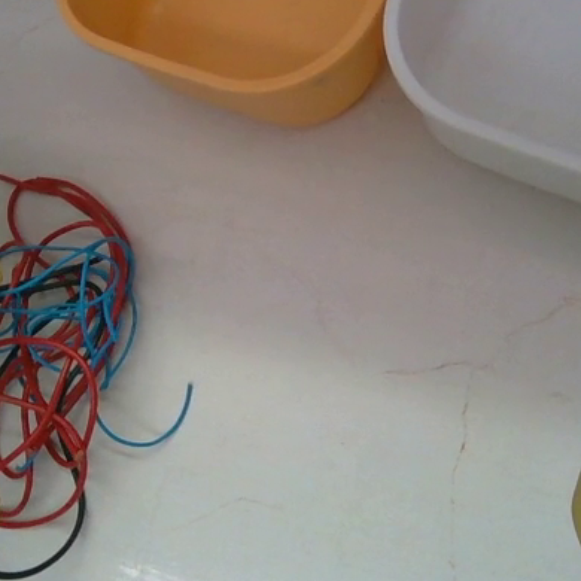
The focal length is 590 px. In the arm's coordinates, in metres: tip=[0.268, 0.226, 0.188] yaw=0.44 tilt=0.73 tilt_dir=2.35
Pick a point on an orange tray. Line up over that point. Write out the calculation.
Orange tray: at (252, 14)
Where the gripper would land: (392, 433)
Offset right in the picture ≈ -0.067 m
Offset up in the picture ≈ 0.216 m
Picture right, in the arm's axes = (cos(yaw), sin(yaw)) = (cos(0.44), sin(0.44)) = (0.905, 0.426)
Picture up, in the arm's axes = (-sin(yaw), cos(yaw)) = (-0.426, 0.905)
Move = offset right * picture right + offset up * picture up = -0.067 * (0.905, 0.426) + 0.216 * (-0.426, 0.905) = (-0.153, 0.167) m
New position = tip + move = (0.268, 0.226) + (-0.153, 0.167) = (0.115, 0.393) m
Distance to move = sqrt((-0.153)^2 + 0.167^2) = 0.226 m
Lined up before moving (within 0.02 m)? 0.226 >= 0.02, so no
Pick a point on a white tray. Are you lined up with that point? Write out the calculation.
White tray: at (575, 55)
Where the gripper would land: (392, 433)
Offset right in the picture ≈ 0.087 m
Offset up in the picture ≈ 0.166 m
Picture right, in the arm's axes = (cos(yaw), sin(yaw)) = (cos(0.44), sin(0.44)) = (0.905, 0.426)
Picture up, in the arm's axes = (-sin(yaw), cos(yaw)) = (-0.426, 0.905)
Move = offset right * picture right + offset up * picture up = 0.087 * (0.905, 0.426) + 0.166 * (-0.426, 0.905) = (0.008, 0.187) m
New position = tip + move = (0.268, 0.226) + (0.008, 0.187) = (0.276, 0.413) m
Distance to move = sqrt(0.008^2 + 0.187^2) = 0.187 m
Lined up (within 0.02 m)? 0.187 >= 0.02, so no
